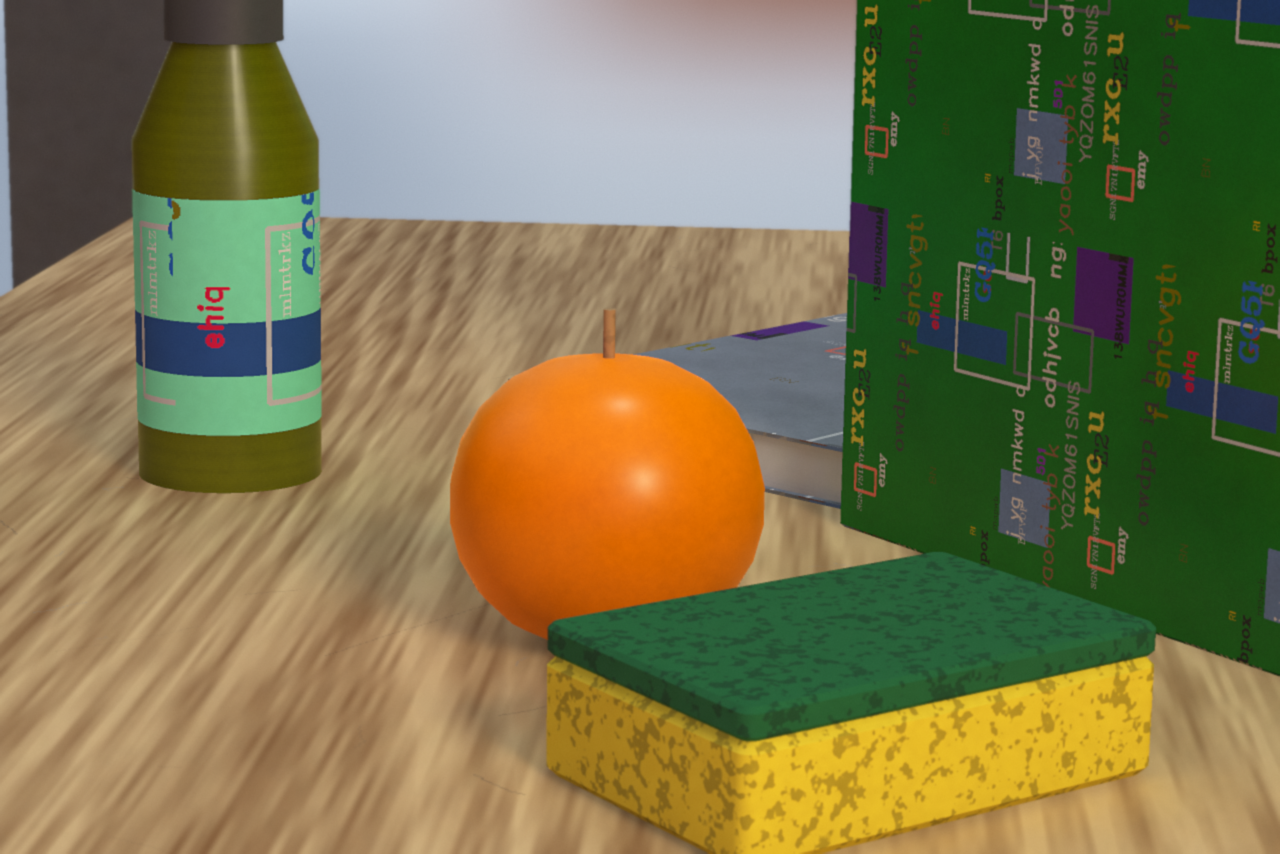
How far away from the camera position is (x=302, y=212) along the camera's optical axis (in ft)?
2.393

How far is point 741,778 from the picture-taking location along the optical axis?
1.569 feet

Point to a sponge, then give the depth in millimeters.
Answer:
(847, 703), 486 millimeters

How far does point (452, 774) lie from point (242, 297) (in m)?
0.226

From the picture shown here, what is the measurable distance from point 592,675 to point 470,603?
0.128 metres

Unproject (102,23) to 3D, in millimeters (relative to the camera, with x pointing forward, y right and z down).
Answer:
(3521, -653, -490)

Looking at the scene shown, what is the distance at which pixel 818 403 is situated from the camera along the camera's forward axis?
0.775m

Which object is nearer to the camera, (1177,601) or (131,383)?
(1177,601)

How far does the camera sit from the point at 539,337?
945mm

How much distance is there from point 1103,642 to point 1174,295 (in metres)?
0.113

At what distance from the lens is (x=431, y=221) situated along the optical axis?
118.9 centimetres

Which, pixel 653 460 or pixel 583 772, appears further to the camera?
pixel 653 460

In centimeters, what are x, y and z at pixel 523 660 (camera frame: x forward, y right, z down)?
(59.8, -2.4, 4.8)

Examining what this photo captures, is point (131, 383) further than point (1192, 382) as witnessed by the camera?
Yes

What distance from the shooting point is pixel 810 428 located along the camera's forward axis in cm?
74.5

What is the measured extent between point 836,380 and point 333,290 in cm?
27.6

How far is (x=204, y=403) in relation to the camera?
728mm

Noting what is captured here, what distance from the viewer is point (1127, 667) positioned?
52.5 cm
